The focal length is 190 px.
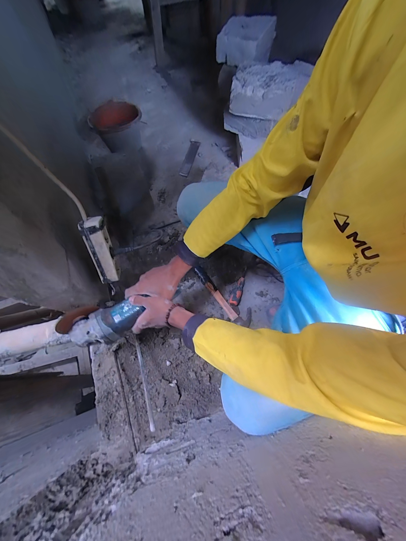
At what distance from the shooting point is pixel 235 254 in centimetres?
74.4

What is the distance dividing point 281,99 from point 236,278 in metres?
0.723

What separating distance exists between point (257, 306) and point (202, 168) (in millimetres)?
757

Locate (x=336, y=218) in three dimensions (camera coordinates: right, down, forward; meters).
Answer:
(0.173, -0.067, 0.252)

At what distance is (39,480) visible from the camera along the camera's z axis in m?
0.443

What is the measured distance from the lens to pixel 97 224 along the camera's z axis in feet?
1.377

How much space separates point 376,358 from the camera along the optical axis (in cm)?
17.8

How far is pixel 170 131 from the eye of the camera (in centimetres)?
113.6

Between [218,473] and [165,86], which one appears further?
[165,86]

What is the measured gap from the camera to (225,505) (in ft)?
0.643

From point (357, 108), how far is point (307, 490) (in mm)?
381

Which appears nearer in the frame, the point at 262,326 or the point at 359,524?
the point at 359,524

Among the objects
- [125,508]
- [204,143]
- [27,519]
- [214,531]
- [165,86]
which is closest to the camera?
[214,531]

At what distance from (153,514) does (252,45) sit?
154.1cm

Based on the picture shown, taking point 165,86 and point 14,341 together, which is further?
point 165,86

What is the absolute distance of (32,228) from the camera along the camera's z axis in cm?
40.4

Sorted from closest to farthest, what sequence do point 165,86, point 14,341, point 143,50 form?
1. point 14,341
2. point 165,86
3. point 143,50

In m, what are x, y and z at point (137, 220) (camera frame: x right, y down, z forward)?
(-0.296, -0.229, 0.884)

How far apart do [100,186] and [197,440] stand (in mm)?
924

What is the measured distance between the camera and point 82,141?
107.0 centimetres

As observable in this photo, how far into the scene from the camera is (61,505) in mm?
356

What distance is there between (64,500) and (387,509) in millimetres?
524

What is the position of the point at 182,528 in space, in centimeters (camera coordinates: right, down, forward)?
(-2.0, 24.6, 18.5)
